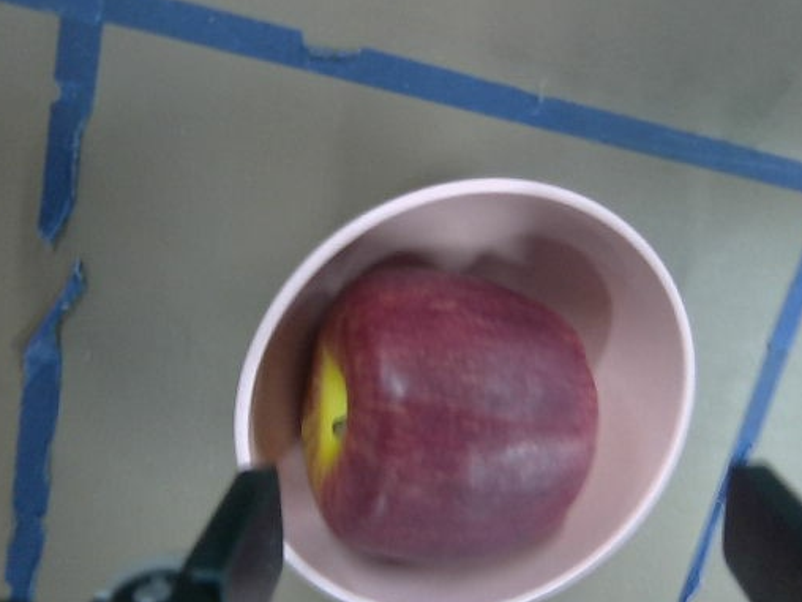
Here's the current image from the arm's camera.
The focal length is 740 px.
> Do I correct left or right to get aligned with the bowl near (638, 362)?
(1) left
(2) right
(2) right
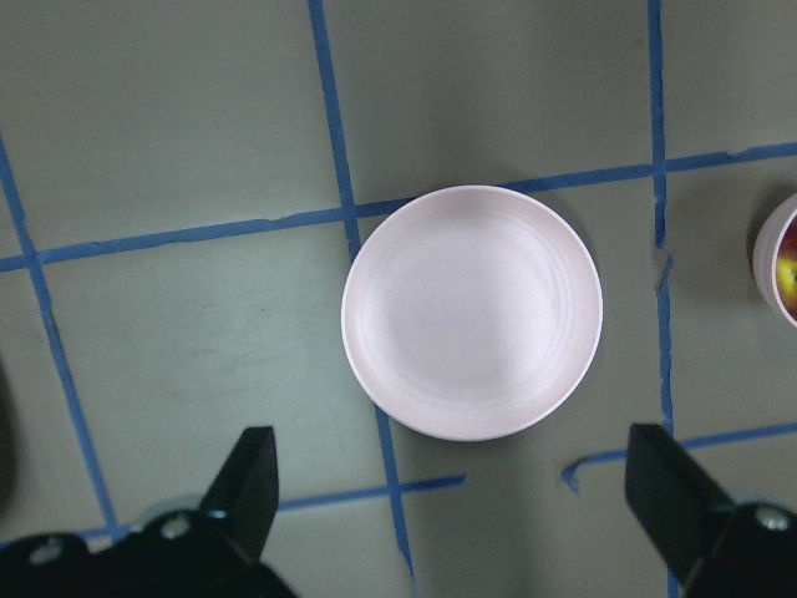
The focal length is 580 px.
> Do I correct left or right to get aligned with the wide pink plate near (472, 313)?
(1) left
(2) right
(2) right
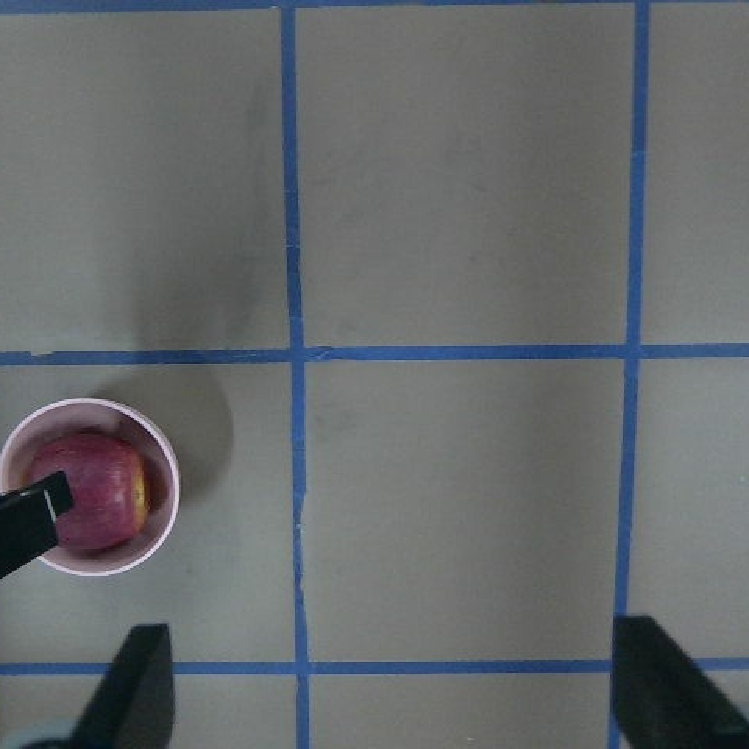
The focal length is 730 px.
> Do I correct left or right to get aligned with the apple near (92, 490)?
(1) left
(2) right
(1) left
